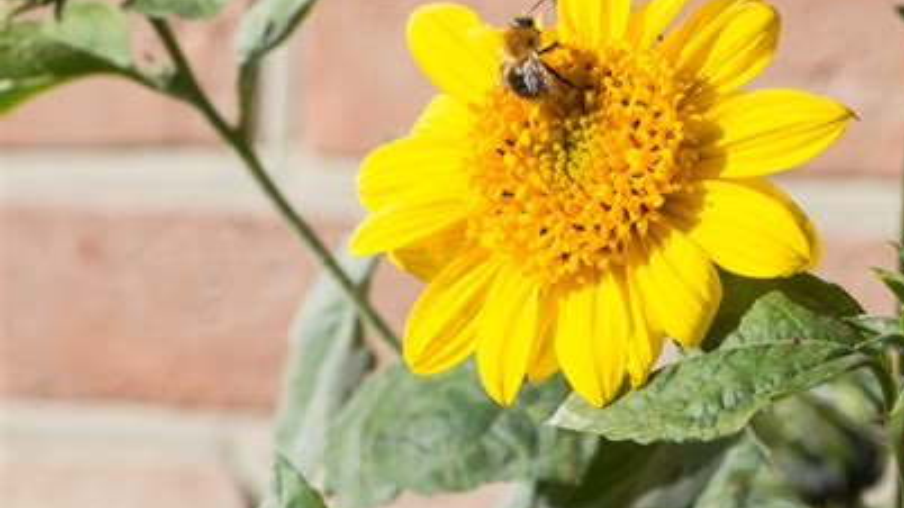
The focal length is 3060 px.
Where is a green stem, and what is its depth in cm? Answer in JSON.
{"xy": [248, 158], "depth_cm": 56.2}
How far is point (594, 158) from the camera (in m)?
0.455
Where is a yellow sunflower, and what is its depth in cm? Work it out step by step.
Position in the image: (590, 183)
Edge pixels: (405, 331), (774, 48)
Span in the image = √((774 − 405)² + (331 − 48)²) = 465 px
Physical span ≈ 6.9 cm
Distance = focal length × physical span / span in the image = 3060 × 6.9 / 465 = 45.4 cm
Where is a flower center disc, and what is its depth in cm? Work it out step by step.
Position in the image: (581, 160)
Edge pixels: (493, 252), (673, 68)
Span in the image = √((673 − 493)² + (252 − 68)²) = 257 px
Physical span ≈ 3.8 cm
Distance = focal length × physical span / span in the image = 3060 × 3.8 / 257 = 45.2 cm
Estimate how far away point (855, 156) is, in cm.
82.4
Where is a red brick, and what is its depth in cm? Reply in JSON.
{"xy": [808, 59], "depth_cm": 81.9}
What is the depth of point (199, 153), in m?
0.832
